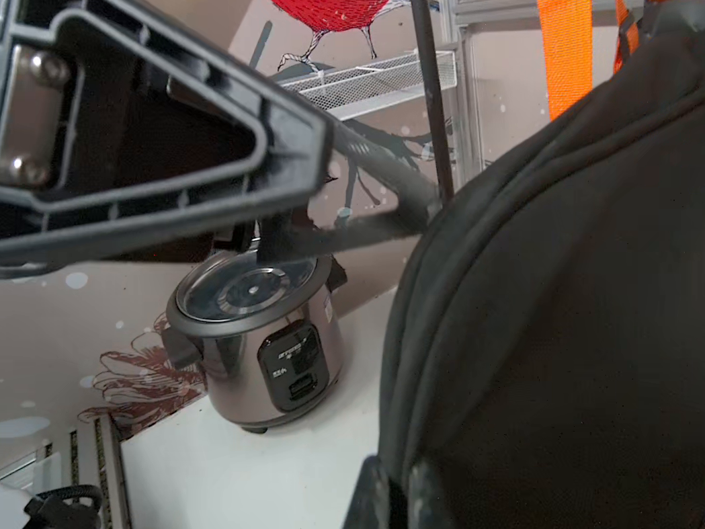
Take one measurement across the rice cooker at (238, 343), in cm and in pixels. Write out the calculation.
Real size ~ 19.9 cm
Endpoints: (169, 352), (339, 330)
Size in the image = sqrt((339 - 169)**2 + (352 - 330)**2) = 171 px
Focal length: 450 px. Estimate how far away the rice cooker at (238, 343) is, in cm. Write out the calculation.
Depth = focal length * real size / size in the image = 450 * 19.9 / 171 = 52.4 cm
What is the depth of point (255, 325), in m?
0.50
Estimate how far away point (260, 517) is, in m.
0.49
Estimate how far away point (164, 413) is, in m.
0.71
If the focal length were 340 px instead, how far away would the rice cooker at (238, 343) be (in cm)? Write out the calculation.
Depth = focal length * real size / size in the image = 340 * 19.9 / 171 = 39.6 cm
